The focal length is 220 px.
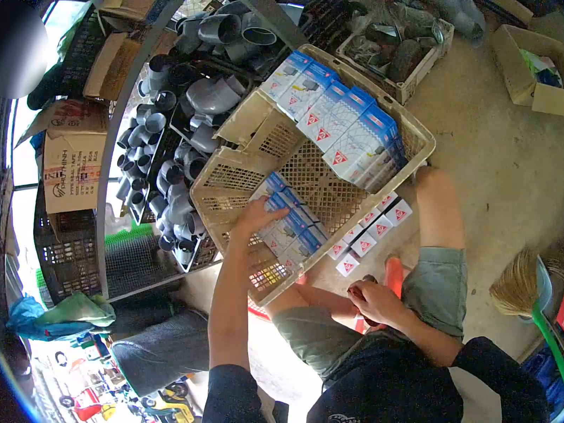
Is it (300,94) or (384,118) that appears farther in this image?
(300,94)

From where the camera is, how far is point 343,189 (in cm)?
59.4

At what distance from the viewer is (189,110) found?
0.85m

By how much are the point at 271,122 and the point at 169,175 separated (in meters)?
0.61

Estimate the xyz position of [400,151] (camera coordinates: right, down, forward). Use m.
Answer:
(0.242, -0.126, 0.387)

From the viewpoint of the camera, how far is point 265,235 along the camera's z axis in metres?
0.60

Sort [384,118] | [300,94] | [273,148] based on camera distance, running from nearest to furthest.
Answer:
[384,118], [300,94], [273,148]

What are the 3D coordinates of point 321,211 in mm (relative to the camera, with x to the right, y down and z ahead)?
(115, -1, 632)

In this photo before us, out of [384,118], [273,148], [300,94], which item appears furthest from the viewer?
[273,148]

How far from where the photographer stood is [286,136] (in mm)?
626

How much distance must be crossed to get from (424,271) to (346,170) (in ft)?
0.81

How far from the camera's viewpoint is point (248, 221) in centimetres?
52.6

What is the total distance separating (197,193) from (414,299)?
0.58 meters

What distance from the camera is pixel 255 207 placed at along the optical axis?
1.847ft

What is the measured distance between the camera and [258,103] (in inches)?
18.83

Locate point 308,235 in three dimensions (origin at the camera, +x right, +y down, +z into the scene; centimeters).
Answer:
(6.6, 6.0, 54.4)

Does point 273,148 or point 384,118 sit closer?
point 384,118

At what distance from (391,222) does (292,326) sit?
474 mm

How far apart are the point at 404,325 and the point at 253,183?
0.60 m

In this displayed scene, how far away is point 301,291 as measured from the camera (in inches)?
24.16

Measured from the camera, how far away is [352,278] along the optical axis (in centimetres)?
89.2

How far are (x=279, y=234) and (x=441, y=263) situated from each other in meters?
0.40
